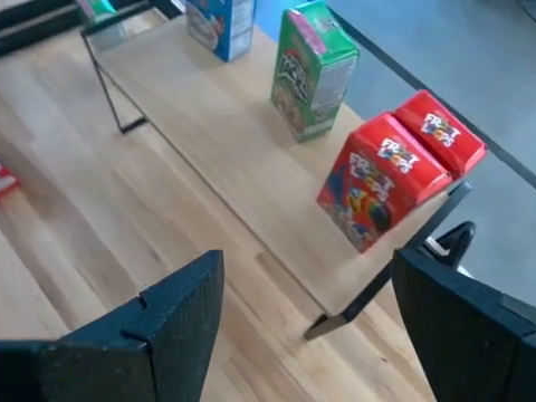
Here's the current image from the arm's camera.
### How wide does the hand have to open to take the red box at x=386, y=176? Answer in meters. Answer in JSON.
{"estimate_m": 0.073}

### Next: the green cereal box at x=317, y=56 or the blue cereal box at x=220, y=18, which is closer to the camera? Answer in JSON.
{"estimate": "green cereal box"}

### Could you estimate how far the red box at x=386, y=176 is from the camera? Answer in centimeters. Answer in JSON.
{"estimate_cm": 27.1}

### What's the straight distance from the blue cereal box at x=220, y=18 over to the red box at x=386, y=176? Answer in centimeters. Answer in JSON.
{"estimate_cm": 26.9}

